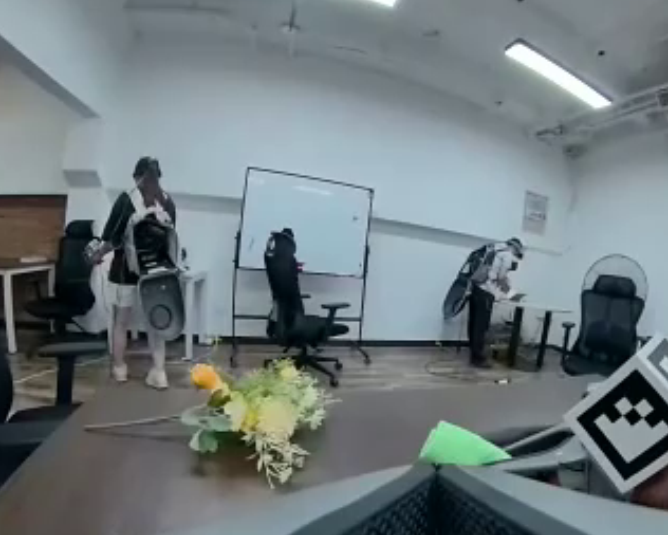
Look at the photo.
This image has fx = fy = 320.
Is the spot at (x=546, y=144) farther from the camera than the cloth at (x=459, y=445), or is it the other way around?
the spot at (x=546, y=144)
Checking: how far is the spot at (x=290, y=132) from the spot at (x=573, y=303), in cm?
402.2 cm
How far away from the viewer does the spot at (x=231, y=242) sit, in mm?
3230 mm
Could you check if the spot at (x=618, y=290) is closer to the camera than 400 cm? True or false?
true
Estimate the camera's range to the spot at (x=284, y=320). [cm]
237.4 cm
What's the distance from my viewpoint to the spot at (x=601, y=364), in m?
1.708 m
